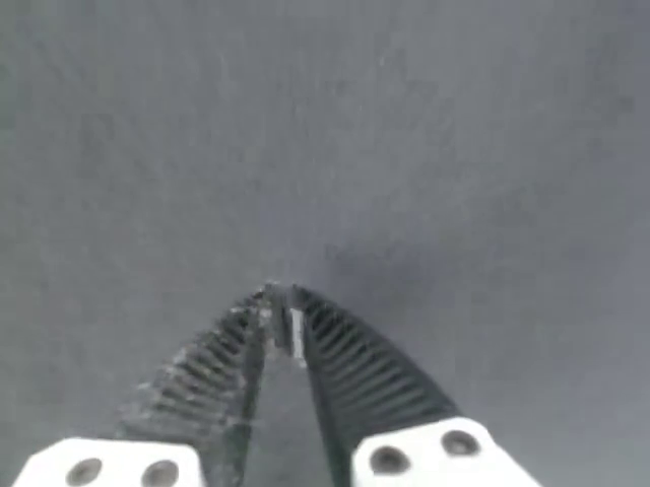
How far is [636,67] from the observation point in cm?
14.0

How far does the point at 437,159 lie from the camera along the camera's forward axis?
0.143 m

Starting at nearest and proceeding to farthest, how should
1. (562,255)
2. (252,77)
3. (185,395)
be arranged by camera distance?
(185,395), (252,77), (562,255)

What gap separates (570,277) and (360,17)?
0.380ft

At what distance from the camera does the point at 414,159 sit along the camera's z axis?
5.56 inches

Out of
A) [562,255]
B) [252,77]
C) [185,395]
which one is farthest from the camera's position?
[562,255]

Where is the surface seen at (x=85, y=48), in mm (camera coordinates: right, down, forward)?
(-61, -49, 121)

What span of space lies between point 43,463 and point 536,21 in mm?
154

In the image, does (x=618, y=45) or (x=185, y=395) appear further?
(x=618, y=45)

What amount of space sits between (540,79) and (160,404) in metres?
0.134

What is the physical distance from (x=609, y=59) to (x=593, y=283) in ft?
0.255

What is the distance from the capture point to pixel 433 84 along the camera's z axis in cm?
13.5

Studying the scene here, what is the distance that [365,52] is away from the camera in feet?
0.424

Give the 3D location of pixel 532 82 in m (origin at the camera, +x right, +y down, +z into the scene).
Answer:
(0.064, -0.046, 0.138)

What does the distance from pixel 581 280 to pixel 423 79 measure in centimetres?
9.5

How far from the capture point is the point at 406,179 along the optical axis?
0.142 metres

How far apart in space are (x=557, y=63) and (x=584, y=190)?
0.143ft

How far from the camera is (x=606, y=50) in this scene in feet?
0.449

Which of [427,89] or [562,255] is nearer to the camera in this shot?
[427,89]

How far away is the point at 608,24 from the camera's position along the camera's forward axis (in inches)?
5.27

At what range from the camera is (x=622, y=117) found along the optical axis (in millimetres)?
145

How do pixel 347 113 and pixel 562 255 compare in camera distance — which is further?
pixel 562 255

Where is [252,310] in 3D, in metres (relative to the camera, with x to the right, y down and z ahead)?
(-0.017, 0.019, 0.116)
